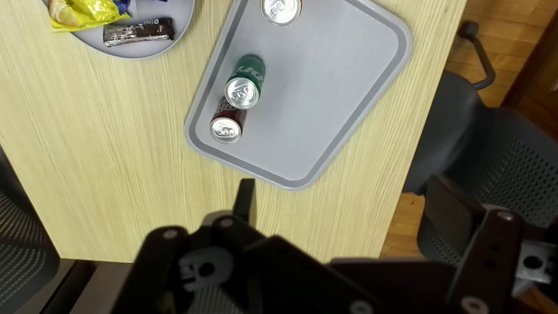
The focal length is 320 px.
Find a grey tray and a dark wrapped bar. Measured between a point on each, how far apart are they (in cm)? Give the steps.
Grey tray: at (314, 87), depth ~ 59.9 cm
Dark wrapped bar: at (140, 31), depth ~ 55.3 cm
Gap across the image ~ 31.7 cm
Depth gap = 59.9 - 55.3 = 4.6 cm
Total distance = sqrt(gap across the image**2 + depth gap**2) = sqrt(31.7**2 + 4.6**2) = 32.0 cm
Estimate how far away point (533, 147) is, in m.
0.730
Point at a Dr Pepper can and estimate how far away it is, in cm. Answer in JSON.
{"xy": [226, 127], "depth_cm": 53.2}
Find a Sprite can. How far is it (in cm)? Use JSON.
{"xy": [242, 89], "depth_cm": 49.7}
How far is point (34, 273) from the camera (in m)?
0.998
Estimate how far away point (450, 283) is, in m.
0.082
